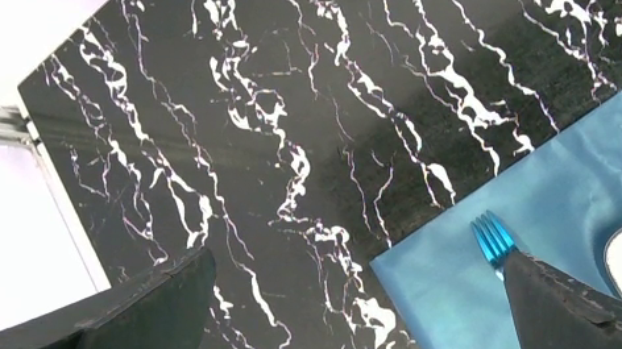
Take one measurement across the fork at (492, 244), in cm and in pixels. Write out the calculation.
Actual size ≈ 2.4 cm
Endpoints: (482, 251), (508, 234)
Size in the image = √((508 - 482)² + (251 - 234)²) = 31 px
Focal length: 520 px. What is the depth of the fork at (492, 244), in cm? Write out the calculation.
Distance = focal length · actual size / size in the image = 520 · 2.4 / 31 = 40.3 cm
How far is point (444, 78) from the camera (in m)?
0.416
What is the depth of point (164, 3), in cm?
50.2
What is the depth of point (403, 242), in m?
0.425
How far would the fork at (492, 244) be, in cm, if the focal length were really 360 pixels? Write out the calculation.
Distance = focal length · actual size / size in the image = 360 · 2.4 / 31 = 27.9 cm
